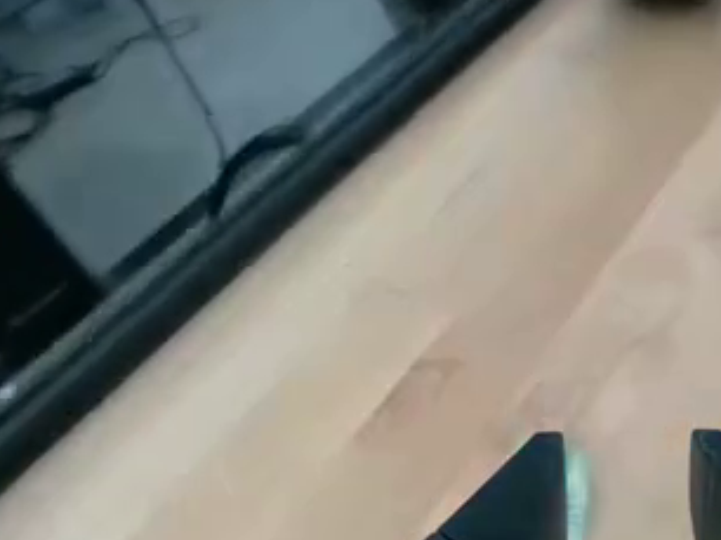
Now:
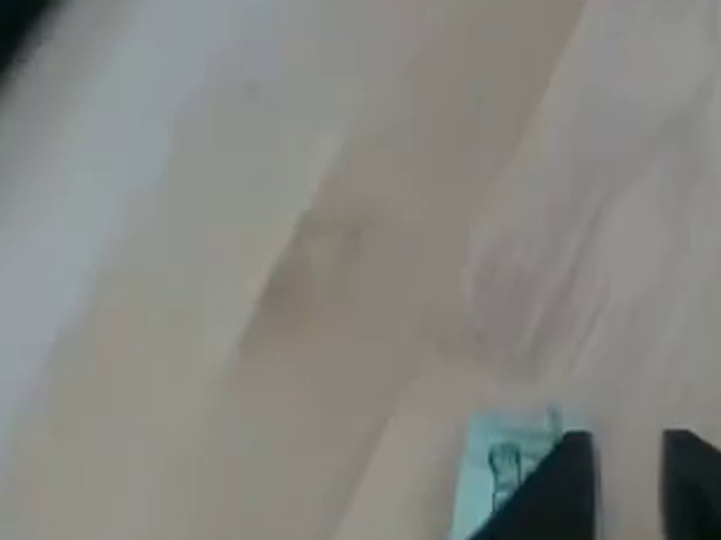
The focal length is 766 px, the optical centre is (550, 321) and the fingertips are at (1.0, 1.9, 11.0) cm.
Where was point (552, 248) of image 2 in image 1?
[567, 395]
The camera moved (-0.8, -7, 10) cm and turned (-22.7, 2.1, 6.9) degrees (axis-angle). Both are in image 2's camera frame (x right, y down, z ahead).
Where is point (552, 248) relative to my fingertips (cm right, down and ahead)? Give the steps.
Same point in image 1: (567, 395)
Lens distortion: small
With the camera's turn undone = (567, 395) rotated by (22.7, -2.1, -6.9) degrees = (529, 84)
Parallax in y = 84 − 248 = -164 px
Pixels from centre = 84 − 321 = -237 px
Depth = (focal length × move down − pixels from centre × move ahead) ÷ parallax = (766 × (-7) − (-237) × 10) ÷ (-164) = (-5362 − (-2370)) ÷ (-164) = -2992 ÷ (-164) = 18.2 cm
Right of the camera = (x − centre x) × depth ÷ focal length = (552 − 550) × 18.2 ÷ 766 = 0.0 cm
Down from the camera = (y − centre y) × depth ÷ focal length = (248 − 321) × 18.2 ÷ 766 = -1.7 cm
From the fingertips = (right, down, depth) − fingertips = (0.0, -1.7, 18.2) − (1.0, 1.9, 11.0) = (-1.0, -3.6, 7.2) cm
Would closing now pinch that exact spot? no
